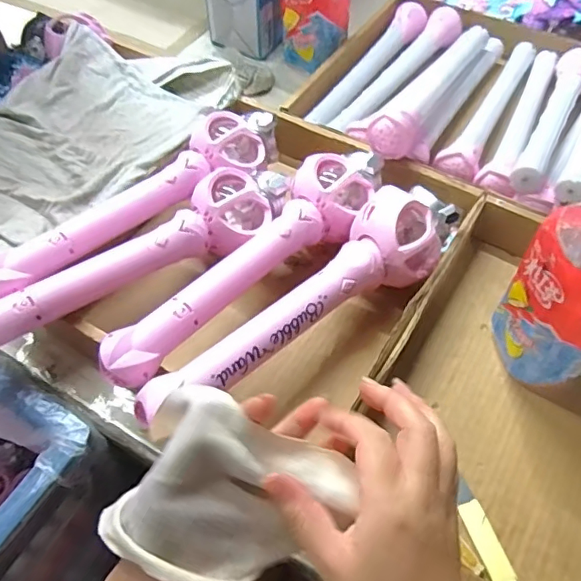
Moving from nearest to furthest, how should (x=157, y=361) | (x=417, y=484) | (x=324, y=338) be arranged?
(x=417, y=484) → (x=157, y=361) → (x=324, y=338)

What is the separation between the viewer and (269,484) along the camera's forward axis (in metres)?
0.275

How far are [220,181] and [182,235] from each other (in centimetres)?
7.7

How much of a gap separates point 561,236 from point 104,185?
0.489 meters

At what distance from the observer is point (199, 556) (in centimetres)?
28.9

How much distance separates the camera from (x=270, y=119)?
630 mm

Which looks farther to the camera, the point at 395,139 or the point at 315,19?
the point at 315,19

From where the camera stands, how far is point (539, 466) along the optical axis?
453 mm

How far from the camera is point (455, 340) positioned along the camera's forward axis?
0.530 meters

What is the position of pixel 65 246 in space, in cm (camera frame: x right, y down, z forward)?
(-21.9, -4.2, 50.6)

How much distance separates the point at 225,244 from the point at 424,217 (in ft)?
0.686

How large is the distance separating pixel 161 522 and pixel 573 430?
15.14 inches

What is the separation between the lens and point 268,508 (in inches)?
11.61

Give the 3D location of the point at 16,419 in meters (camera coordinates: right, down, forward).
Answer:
(-0.249, 0.119, 0.467)

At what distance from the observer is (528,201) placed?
1.895 feet

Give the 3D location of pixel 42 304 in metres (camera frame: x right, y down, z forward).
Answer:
(-0.222, 0.013, 0.463)

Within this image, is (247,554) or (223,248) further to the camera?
(223,248)

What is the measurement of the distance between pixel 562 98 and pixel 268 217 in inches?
16.84

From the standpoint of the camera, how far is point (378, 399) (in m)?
0.295

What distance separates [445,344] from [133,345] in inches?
12.08

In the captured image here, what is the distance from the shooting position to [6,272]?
0.478m

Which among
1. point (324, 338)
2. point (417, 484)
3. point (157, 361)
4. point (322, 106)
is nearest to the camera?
point (417, 484)

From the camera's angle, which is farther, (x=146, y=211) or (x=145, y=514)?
(x=146, y=211)
